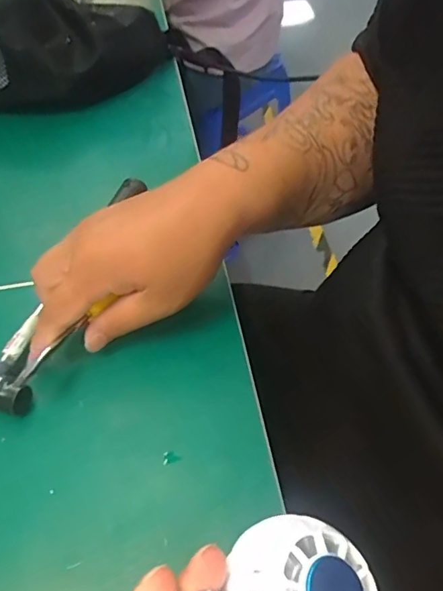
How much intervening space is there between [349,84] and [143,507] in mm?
341

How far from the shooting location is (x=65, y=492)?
300 mm

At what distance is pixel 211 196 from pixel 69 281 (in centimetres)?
10.3

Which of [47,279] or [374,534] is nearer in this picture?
[374,534]

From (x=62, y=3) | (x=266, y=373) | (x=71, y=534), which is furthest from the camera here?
(x=62, y=3)

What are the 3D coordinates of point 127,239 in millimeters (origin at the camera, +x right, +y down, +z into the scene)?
(-56, -33, 298)

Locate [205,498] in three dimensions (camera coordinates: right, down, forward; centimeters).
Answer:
(-1.0, 12.3, 29.7)

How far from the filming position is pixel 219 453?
317mm

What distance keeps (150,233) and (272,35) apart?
881 mm

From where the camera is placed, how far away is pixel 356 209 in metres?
0.44

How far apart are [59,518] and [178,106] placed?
43.0 cm

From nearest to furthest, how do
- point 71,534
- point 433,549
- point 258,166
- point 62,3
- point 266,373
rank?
point 433,549, point 71,534, point 258,166, point 266,373, point 62,3

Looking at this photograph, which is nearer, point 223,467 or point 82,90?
point 223,467

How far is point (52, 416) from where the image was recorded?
1.097 ft

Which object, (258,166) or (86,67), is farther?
(86,67)

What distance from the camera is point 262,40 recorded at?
100.6 cm

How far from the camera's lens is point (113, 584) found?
266mm

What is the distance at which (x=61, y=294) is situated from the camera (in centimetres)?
31.3

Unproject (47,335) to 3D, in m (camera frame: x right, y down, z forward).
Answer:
(-0.113, 0.026, 0.319)

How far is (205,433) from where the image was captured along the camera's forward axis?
0.32 metres

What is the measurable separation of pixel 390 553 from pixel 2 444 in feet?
0.80

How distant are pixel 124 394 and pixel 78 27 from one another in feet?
1.26

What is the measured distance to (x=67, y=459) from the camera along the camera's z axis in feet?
1.03
